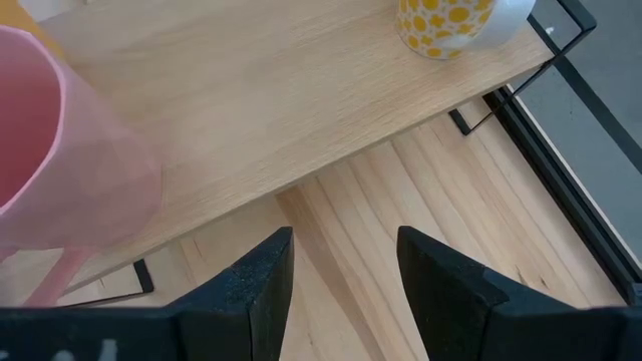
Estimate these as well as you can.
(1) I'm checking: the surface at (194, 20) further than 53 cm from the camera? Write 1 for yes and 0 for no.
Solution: 0
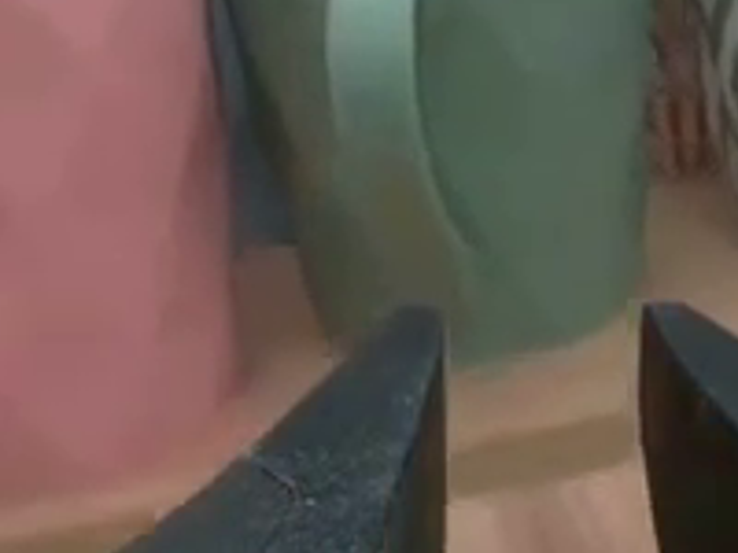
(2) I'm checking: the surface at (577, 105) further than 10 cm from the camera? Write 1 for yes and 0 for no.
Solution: 1
